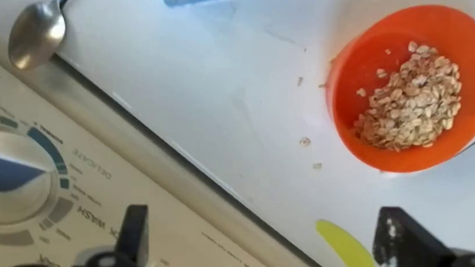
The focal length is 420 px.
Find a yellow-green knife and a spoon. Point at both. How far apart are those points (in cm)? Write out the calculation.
Yellow-green knife: at (356, 266), depth ≈ 39.5 cm
Spoon: at (38, 35), depth ≈ 30.9 cm
Difference across the image ≈ 32.7 cm
Depth difference = 39.5 - 30.9 = 8.6 cm
Straight-line distance = sqrt(difference across the image^2 + depth difference^2) = sqrt(32.7^2 + 8.6^2) = 33.8 cm
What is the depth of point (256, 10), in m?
0.329
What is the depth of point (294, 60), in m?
0.341
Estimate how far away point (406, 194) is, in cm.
37.8
